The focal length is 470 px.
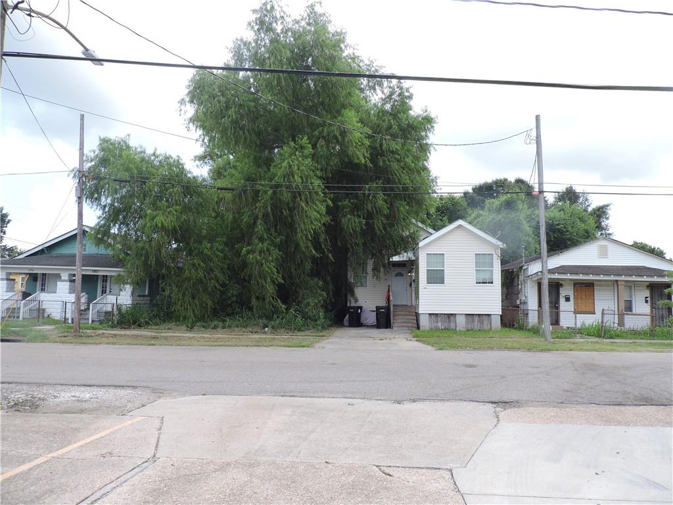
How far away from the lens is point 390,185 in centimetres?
2247

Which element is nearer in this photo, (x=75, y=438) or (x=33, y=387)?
(x=75, y=438)

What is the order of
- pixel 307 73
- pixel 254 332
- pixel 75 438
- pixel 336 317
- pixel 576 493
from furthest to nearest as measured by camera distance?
pixel 336 317 > pixel 254 332 > pixel 307 73 > pixel 75 438 > pixel 576 493

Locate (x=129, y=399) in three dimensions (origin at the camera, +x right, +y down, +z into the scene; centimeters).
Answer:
(-348, 248, 798)

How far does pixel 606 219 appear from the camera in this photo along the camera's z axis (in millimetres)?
53406

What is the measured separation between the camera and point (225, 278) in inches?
852

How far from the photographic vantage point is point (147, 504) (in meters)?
3.98

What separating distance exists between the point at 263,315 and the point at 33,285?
50.9 ft

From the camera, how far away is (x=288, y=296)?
22812 millimetres

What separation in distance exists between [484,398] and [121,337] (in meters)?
15.2

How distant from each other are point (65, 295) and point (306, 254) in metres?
14.1

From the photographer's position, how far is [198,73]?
68.4 ft

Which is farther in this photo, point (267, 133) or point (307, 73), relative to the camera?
point (267, 133)

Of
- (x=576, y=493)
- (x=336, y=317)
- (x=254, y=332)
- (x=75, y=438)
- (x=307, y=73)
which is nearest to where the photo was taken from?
(x=576, y=493)

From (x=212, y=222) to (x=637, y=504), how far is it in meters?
19.9

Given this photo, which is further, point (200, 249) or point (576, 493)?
point (200, 249)

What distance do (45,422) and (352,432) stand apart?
4.25 meters

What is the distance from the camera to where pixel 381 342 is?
1781cm

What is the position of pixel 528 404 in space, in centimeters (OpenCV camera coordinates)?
(312, 248, 771)

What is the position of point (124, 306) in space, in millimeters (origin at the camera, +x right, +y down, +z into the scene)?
(-10707, 2706, 23922)

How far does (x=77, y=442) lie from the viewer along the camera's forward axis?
5668 mm

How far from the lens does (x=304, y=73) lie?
25.6 feet

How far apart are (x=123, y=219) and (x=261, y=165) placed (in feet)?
21.9
